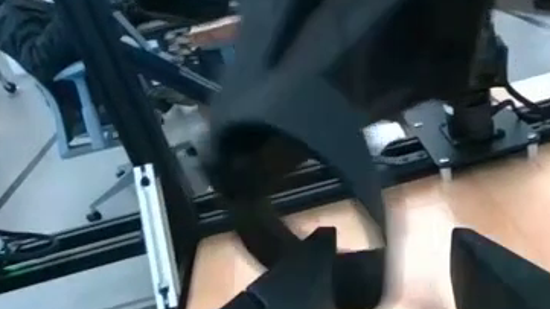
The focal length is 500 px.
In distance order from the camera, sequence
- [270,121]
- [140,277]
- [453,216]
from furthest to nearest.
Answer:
[140,277] > [453,216] > [270,121]

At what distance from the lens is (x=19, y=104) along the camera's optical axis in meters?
5.042

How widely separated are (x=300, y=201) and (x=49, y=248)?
1.012 ft

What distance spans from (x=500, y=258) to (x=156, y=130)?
0.492 metres

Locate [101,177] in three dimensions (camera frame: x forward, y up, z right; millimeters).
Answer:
(2975, -131, -959)

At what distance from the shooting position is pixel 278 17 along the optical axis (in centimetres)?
10.8

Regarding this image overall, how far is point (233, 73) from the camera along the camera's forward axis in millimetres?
103

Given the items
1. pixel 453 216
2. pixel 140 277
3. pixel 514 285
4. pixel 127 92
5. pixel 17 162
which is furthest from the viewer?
pixel 17 162

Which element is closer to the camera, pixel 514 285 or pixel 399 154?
pixel 514 285

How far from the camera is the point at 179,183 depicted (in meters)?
0.575

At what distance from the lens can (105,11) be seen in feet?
1.606

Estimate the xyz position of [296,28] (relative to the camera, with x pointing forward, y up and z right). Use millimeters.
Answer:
(109, 27, 5)

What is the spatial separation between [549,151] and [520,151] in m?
0.032

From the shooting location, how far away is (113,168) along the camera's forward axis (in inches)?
119.47

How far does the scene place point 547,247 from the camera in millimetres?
409

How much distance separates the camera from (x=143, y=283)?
200.5cm

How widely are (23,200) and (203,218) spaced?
2.741m

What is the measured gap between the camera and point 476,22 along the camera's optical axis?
11.7 cm

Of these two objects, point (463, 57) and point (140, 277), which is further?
point (140, 277)

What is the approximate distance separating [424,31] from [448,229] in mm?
393

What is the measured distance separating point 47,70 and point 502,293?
2.207 metres

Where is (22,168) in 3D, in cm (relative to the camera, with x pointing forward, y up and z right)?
(350.5, -9.3, -161.7)

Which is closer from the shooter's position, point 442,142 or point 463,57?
point 463,57
